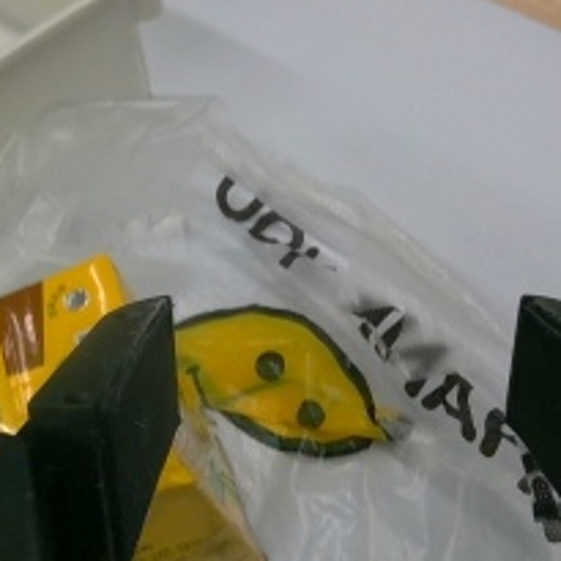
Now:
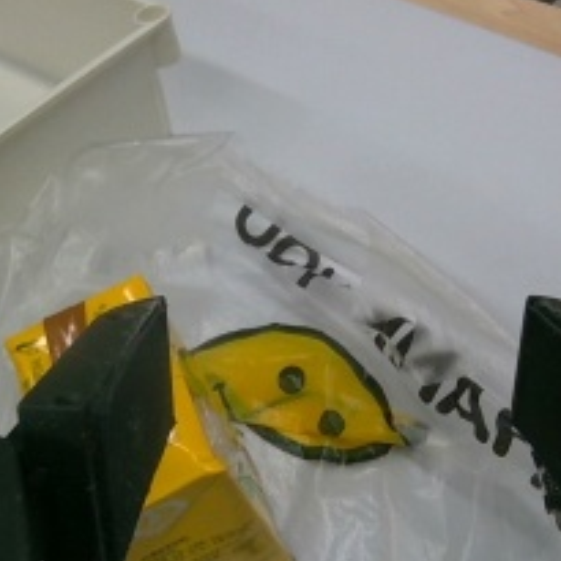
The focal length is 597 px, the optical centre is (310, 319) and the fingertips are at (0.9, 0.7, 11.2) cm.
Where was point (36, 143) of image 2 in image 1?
[0, 97]
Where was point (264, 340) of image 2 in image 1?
[242, 322]
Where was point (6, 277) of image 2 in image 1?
out of view
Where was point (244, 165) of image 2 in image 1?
[228, 134]
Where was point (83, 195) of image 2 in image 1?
[51, 158]
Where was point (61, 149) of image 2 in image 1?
[28, 104]
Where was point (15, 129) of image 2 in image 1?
out of view
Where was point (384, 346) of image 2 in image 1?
[370, 334]
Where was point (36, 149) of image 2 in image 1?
[0, 103]
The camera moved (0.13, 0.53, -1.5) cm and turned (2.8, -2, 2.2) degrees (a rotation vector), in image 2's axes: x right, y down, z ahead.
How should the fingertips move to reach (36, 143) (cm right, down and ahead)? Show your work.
In image 1: (0, 97)
Lens distortion: small
With the camera's turn undone = (0, 97) rotated by (-2.8, 2, -2.2) degrees = (23, 144)
Disparity in x = 23 − 36 = -13 px
Pixels from centre = 23 − 310 = -287 px
Depth = (focal length × move right − pixels from centre × move ahead) / disparity = (597 × 0.13 − (-287) × (-1.5)) / (-13) = (77.61 − 430.5) / (-13) = -352.89 / (-13) = 27.1 cm
Right of the camera = (x − centre x) × depth / focal length = (36 − 310) × 27.1 / 597 = -12.4 cm
Down from the camera = (y − centre y) × depth / focal length = (143 − 319) × 27.1 / 597 = -8.0 cm
Offset = (right, down, depth) − fingertips = (-12.4, -8.0, 27.1) − (0.9, 0.7, 11.2) = (-13.3, -8.7, 15.9) cm
Between the fingers? no
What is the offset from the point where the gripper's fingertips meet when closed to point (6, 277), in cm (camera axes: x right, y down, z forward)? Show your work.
In image 1: out of view, so can't triangulate
Depth by eye ≈ 25.3 cm
Right of the camera = (x − centre x) × depth / focal length = (6 − 310) × 25.3 / 597 = -12.9 cm
Down from the camera = (y − centre y) × depth / focal length = (277 − 319) × 25.3 / 597 = -1.8 cm
Offset = (right, down, depth) − fingertips = (-12.9, -1.8, 25.3) − (0.9, 0.7, 11.2) = (-13.8, -2.5, 14.1) cm
Between the fingers? no
